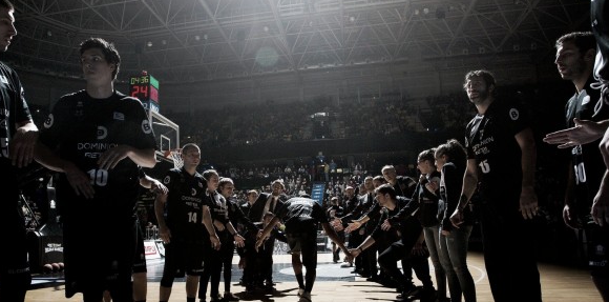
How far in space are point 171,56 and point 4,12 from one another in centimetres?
2855

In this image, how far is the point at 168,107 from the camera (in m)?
32.7

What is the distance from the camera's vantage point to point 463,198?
12.8 ft

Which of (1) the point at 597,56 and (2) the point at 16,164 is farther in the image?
(2) the point at 16,164

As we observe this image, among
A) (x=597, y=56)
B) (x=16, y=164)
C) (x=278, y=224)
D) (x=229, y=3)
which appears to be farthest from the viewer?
(x=229, y=3)

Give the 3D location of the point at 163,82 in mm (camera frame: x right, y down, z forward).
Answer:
(-11432, -5522, 32126)

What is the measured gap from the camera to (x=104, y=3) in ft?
67.9

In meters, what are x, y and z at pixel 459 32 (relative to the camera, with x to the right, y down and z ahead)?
(9.46, -7.25, 24.43)

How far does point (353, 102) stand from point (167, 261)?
88.4 ft

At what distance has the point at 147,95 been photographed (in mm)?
16118

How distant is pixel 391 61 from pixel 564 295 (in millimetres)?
24283

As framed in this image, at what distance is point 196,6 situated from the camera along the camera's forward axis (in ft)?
78.0

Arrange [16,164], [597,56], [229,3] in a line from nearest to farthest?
[597,56], [16,164], [229,3]

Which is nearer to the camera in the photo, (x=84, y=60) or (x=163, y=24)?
(x=84, y=60)

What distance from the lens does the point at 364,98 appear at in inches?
1209

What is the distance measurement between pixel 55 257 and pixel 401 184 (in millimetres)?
8514

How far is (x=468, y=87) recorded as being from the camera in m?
3.79

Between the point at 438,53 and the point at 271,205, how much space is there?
23505 millimetres

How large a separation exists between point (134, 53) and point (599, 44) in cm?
3023

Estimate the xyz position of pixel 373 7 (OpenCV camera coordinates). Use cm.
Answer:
(363, -753, 2105)

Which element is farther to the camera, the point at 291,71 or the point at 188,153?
the point at 291,71

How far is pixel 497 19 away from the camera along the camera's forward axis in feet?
78.6

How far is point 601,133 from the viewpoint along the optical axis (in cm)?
184
